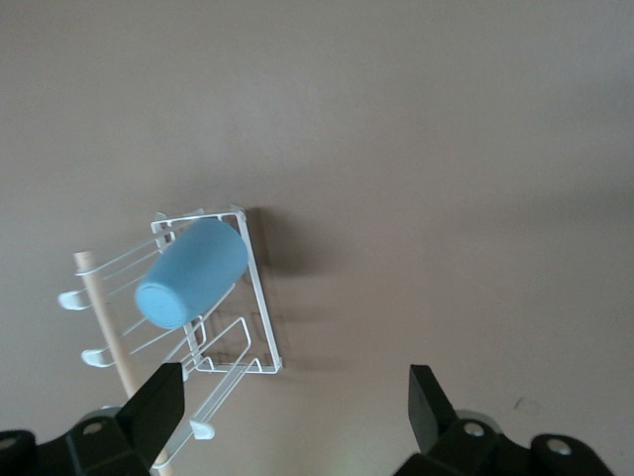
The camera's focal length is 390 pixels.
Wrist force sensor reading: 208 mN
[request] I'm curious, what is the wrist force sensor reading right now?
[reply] The wrist force sensor reads 208 mN.
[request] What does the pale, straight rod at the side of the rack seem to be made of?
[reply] Light-coloured wood
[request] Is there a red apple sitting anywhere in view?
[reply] No, there is no red apple in view.
[request] Would you say the spot at pixel column 30, row 232 is behind the cup holder located at column 261, row 297, depth-wise, from the camera's view? Reply YES or NO.
[reply] YES.
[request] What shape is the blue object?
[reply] The blue object is roughly a cylinder with rounded edges at its base.
